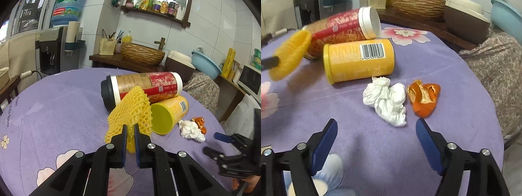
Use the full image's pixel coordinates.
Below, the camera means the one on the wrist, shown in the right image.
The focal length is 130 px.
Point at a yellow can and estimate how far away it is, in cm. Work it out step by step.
Pixel: (359, 59)
Endpoints: (323, 65), (394, 56)
Span in the image = sqrt((394 - 323)**2 + (65 - 56)**2) = 72 px
Physical span ~ 11.1 cm
Distance from the camera = focal length * physical span / span in the image = 130 * 11.1 / 72 = 20.0 cm
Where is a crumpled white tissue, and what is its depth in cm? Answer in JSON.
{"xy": [387, 102], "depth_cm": 16.3}
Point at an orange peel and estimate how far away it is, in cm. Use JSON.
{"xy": [425, 97], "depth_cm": 18.3}
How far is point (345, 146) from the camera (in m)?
0.15
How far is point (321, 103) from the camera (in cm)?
19.4
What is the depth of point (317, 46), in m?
0.23
